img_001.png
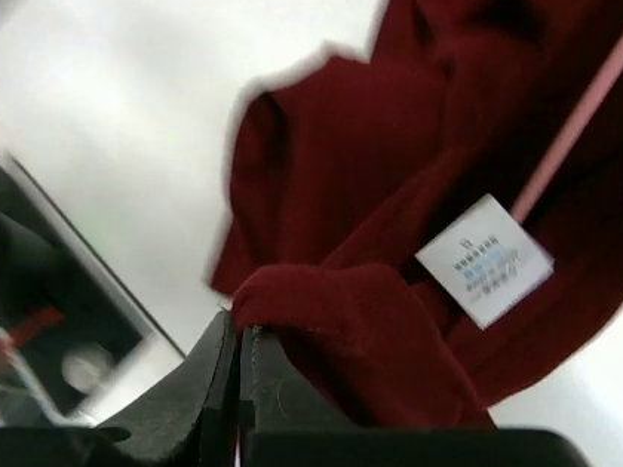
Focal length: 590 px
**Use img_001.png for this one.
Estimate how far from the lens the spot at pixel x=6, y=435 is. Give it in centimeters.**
3.3

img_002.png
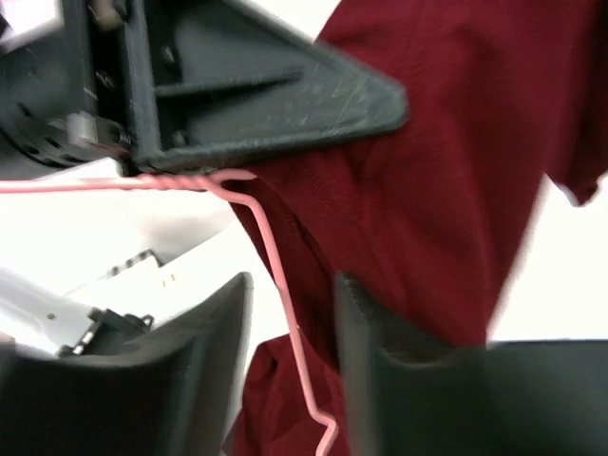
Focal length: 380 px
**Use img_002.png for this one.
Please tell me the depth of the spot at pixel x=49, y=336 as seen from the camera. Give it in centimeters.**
36.9

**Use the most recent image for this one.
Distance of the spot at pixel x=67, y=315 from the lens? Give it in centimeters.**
38.5

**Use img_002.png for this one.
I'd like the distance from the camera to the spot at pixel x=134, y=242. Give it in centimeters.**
72.7

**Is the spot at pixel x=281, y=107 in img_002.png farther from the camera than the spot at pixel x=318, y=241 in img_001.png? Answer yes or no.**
no

